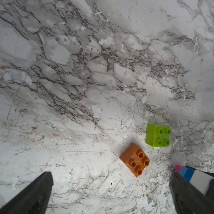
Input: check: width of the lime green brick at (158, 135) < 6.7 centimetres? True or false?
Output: True
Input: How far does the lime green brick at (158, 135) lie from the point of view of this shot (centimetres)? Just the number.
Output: 18.7
